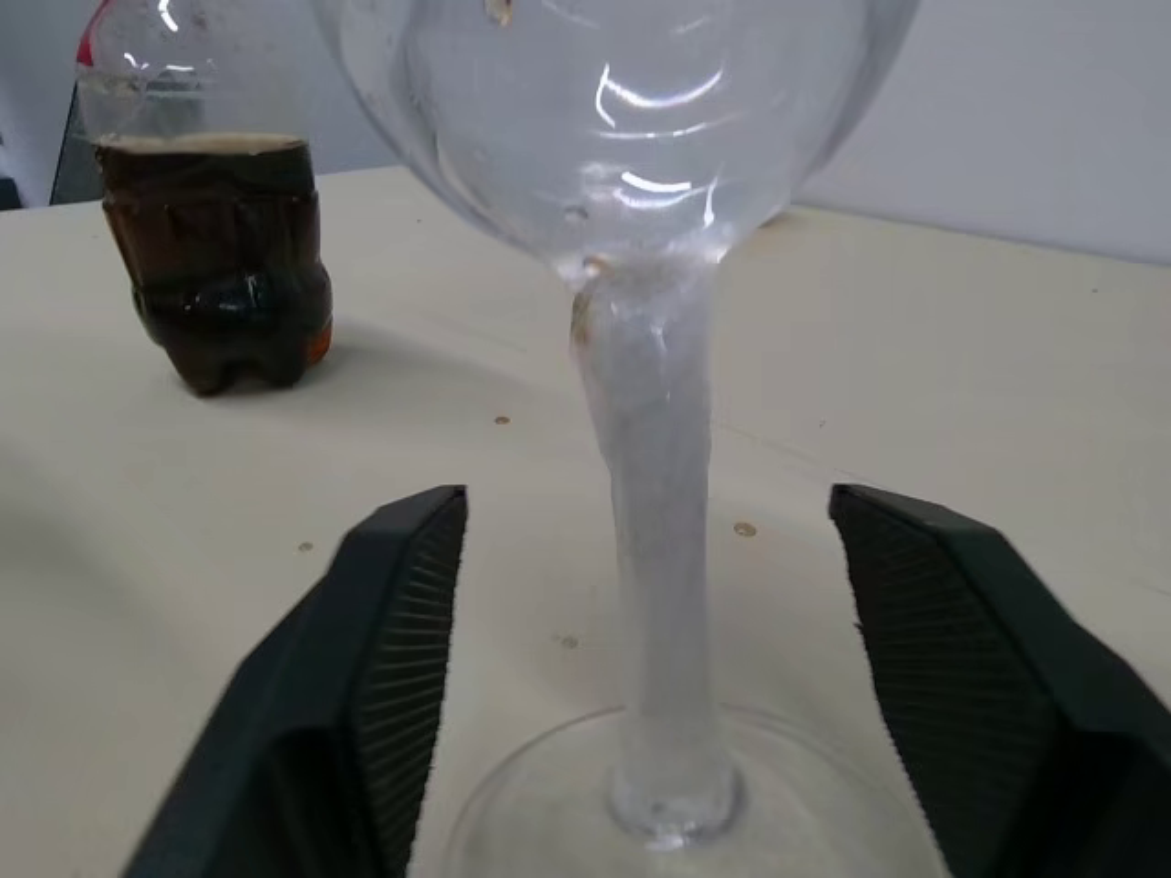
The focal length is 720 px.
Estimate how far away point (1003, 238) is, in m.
0.494
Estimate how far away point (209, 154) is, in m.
0.225
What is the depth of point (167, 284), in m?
0.232
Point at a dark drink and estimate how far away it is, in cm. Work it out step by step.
Pixel: (214, 256)
Edge pixels: (202, 136), (234, 381)
Span in the image = sqrt((234 - 202)^2 + (381 - 136)^2) = 247 px
Real span ≈ 8.0 cm
Depth = focal length * real span / span in the image = 720 * 8.0 / 247 = 23.3 cm
